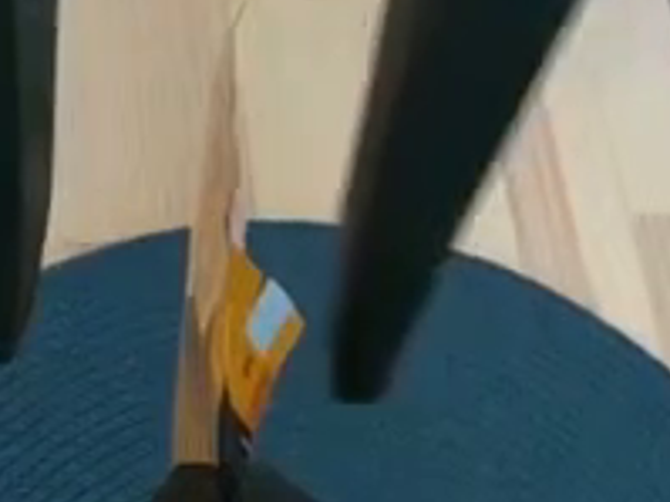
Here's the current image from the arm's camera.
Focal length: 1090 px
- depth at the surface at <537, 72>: 0.113 metres
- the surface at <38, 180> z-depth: 0.114 metres
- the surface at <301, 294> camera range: 0.360 metres
